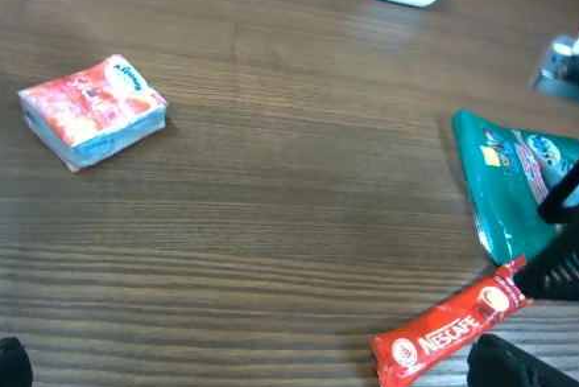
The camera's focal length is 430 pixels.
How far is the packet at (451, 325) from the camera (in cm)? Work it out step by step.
Real size ~ 2.7 cm
Edges: (440, 304), (463, 345)
Apparent size = sqrt((463 - 440)**2 + (345 - 304)**2) = 47 px
Depth = focal length * real size / apparent size = 430 * 2.7 / 47 = 24.7 cm
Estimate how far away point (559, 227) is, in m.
0.322
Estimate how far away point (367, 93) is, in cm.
37.2
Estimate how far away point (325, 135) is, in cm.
33.1
